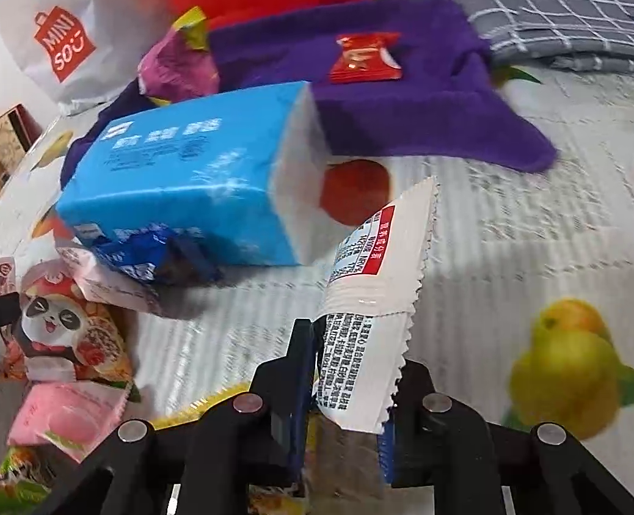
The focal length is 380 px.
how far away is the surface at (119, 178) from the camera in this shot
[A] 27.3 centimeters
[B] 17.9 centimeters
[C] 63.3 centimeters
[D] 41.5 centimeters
[B]
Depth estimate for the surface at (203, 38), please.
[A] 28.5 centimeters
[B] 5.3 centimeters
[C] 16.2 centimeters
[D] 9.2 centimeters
[A]
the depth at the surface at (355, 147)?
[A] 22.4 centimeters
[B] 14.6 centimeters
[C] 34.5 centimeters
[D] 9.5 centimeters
[A]
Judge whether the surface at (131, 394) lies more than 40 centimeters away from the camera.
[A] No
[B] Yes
[A]
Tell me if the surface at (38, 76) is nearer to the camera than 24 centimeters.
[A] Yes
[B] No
[B]
